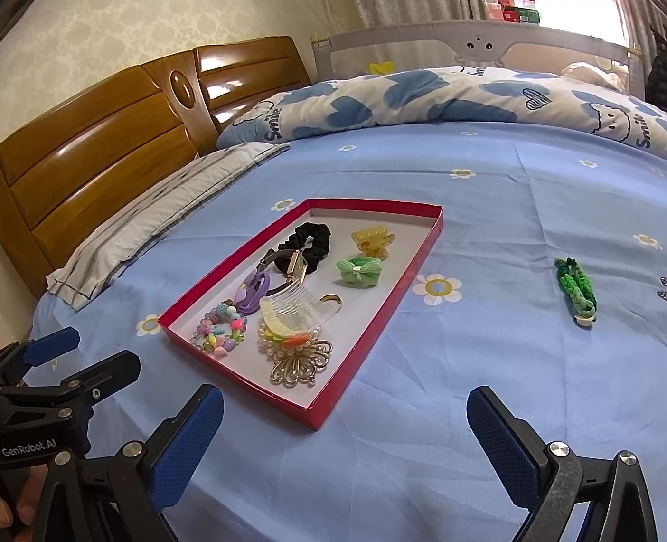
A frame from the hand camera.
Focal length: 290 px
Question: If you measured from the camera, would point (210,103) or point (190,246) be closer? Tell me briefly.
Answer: Looks like point (190,246).

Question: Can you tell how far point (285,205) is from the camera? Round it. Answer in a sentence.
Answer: It's roughly 50 centimeters from the lens.

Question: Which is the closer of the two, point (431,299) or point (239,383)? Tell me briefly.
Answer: Should be point (239,383).

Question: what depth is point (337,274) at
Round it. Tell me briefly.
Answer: Roughly 31 centimeters.

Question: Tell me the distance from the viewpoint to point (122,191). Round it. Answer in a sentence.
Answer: It's roughly 78 centimeters from the lens.

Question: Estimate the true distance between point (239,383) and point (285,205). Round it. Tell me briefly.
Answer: Roughly 36 centimeters.

